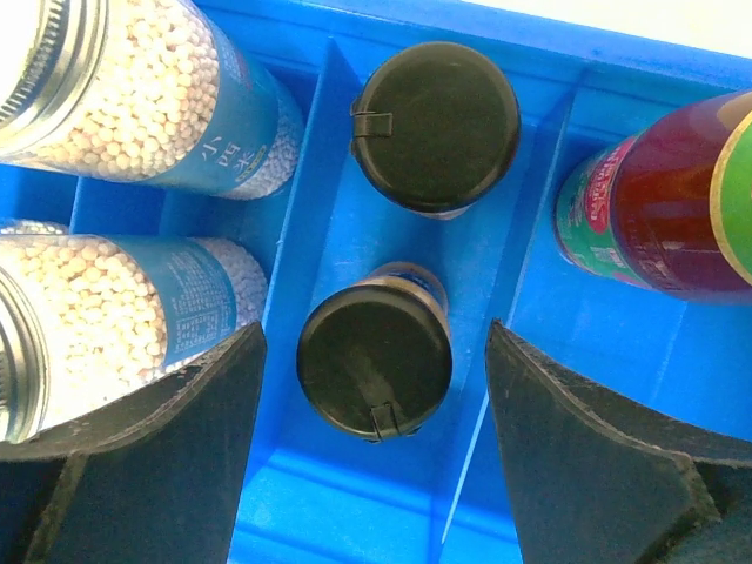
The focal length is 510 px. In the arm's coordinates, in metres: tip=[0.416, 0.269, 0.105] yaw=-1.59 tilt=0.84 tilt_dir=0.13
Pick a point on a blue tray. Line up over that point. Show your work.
Blue tray: at (746, 370)
Where the gripper would land: (373, 339)
Error right in the image ≈ 0.118 m
Error up in the image ≈ -0.012 m
Image right, in the arm's axes = (cos(yaw), sin(yaw)) = (cos(-1.59), sin(-1.59)) = (-0.019, -1.000)
Image up, in the arm's axes = (-sin(yaw), cos(yaw)) = (1.000, -0.019)
Move = error right · image right + error up · image up = 0.118 · (-0.019, -1.000) + (-0.012) · (1.000, -0.019) = (-0.014, -0.118) m
New position = tip + move = (0.416, 0.269) + (-0.014, -0.118) = (0.402, 0.151) m
Length of the move = √((-0.014)² + (-0.118)²) = 0.119 m
Lined up before the move (within 0.02 m)? 0.119 ≥ 0.02, so no
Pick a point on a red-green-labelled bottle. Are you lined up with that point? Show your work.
Red-green-labelled bottle: at (716, 212)
Where the gripper would land: (373, 339)
Error right in the image ≈ 0.072 m
Error up in the image ≈ 0.034 m
Image right, in the arm's axes = (cos(yaw), sin(yaw)) = (cos(-1.59), sin(-1.59)) = (-0.019, -1.000)
Image up, in the arm's axes = (-sin(yaw), cos(yaw)) = (1.000, -0.019)
Move = error right · image right + error up · image up = 0.072 · (-0.019, -1.000) + 0.034 · (1.000, -0.019) = (0.033, -0.073) m
New position = tip + move = (0.416, 0.269) + (0.033, -0.073) = (0.449, 0.196) m
Length of the move = √(0.033² + (-0.073)²) = 0.080 m
Lined up (within 0.02 m)? 0.080 ≥ 0.02, so no
